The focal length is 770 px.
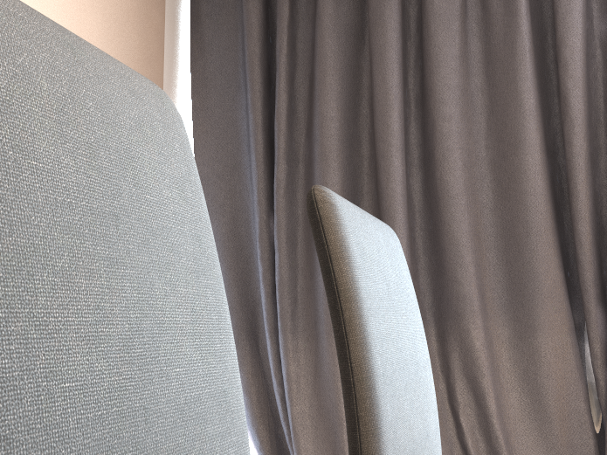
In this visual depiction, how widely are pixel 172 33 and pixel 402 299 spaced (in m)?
2.53

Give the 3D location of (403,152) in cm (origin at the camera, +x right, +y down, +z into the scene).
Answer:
(40, -30, 308)

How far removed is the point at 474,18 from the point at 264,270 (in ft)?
4.51

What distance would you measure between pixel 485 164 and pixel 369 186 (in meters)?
0.48

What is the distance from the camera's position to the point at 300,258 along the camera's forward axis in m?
3.17

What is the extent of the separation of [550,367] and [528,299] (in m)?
0.27

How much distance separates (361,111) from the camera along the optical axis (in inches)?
128

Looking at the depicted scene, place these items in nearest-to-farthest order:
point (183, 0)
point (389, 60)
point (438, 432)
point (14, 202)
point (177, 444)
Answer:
1. point (14, 202)
2. point (177, 444)
3. point (438, 432)
4. point (389, 60)
5. point (183, 0)

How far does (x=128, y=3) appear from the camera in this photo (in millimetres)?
2903

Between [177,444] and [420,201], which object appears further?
[420,201]

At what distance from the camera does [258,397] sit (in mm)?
3223

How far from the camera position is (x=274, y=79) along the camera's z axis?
3.42m

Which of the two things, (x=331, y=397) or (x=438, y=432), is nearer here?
(x=438, y=432)

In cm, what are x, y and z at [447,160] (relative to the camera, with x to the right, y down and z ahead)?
(58, -27, 306)

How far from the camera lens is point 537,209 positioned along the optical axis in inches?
117

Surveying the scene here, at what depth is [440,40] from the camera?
10.3ft

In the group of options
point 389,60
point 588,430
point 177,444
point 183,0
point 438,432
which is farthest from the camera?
point 183,0

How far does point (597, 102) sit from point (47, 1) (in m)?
2.09

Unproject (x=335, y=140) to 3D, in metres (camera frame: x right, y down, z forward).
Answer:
(0.13, -0.36, 3.14)

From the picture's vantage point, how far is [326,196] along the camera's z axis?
868 millimetres

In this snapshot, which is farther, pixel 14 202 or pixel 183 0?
pixel 183 0

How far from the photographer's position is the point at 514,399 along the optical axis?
9.68 feet

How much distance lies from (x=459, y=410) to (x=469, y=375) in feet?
0.45
